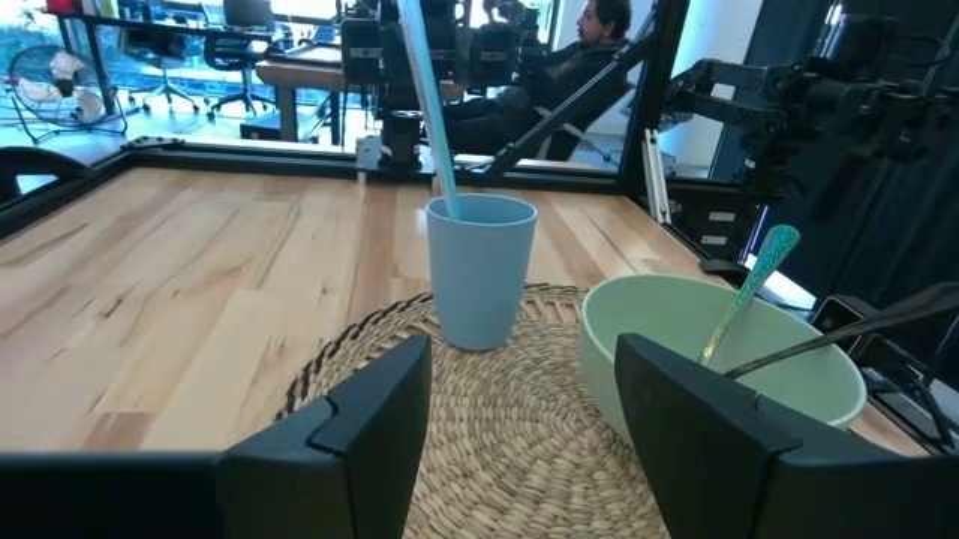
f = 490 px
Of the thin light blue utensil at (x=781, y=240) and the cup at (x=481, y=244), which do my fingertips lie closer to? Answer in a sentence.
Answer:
Closer one's the cup.
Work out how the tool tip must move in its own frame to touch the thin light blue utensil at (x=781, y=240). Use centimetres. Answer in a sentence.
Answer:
Move 20 cm right, 4 cm down and 23 cm forward.
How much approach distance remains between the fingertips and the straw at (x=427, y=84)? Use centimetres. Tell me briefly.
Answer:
Something like 21 cm.
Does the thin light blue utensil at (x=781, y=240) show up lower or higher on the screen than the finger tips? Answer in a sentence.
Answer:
The thin light blue utensil at (x=781, y=240) is higher in the picture.
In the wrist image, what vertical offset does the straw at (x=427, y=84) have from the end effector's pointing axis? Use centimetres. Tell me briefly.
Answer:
Should be 6 cm up.
